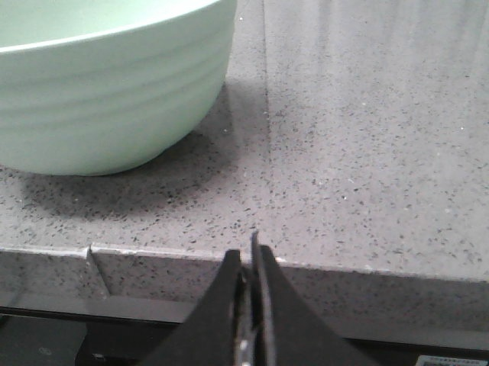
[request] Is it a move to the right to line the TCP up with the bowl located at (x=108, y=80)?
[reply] no
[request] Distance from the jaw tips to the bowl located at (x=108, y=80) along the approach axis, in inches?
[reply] 2.5 in
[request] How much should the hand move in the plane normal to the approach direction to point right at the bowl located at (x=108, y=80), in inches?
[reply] 2.3 in to the left and 2.0 in up
